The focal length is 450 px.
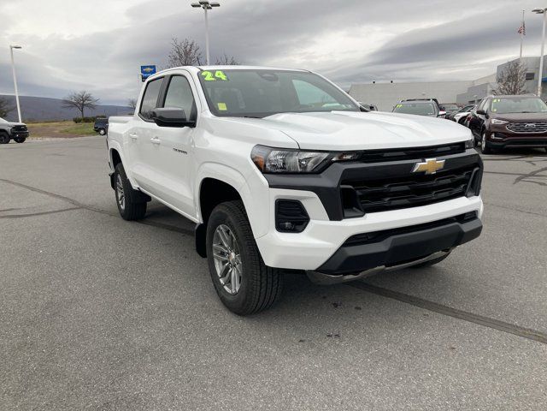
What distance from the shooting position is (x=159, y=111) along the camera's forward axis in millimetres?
3480

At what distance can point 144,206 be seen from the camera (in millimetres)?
6156

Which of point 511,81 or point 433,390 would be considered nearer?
point 433,390

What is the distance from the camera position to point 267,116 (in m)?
3.62

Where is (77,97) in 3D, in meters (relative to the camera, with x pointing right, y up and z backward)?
(-32.97, 18.17, -75.00)

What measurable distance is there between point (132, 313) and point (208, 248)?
754 millimetres

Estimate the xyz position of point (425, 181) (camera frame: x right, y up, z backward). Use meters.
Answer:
(1.00, 0.15, -2.93)

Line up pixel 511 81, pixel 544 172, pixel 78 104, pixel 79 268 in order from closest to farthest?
pixel 79 268
pixel 544 172
pixel 511 81
pixel 78 104

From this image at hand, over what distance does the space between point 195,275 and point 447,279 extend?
7.47ft

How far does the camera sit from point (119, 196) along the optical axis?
6.41m

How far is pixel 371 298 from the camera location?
358 cm

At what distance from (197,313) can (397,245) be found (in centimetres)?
160

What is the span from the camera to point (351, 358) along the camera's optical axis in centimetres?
276

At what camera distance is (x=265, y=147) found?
2.77m

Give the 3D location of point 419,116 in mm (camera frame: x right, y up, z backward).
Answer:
(1206, 732, -3693)

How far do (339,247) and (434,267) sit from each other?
77.4 inches

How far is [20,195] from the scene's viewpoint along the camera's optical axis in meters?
8.48

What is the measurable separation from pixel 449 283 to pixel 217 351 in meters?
2.11

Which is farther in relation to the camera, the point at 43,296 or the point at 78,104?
the point at 78,104

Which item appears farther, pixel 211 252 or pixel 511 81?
pixel 511 81

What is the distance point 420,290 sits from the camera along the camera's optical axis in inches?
146

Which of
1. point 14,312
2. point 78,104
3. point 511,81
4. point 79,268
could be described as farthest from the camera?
point 78,104

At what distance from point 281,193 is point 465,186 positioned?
150cm
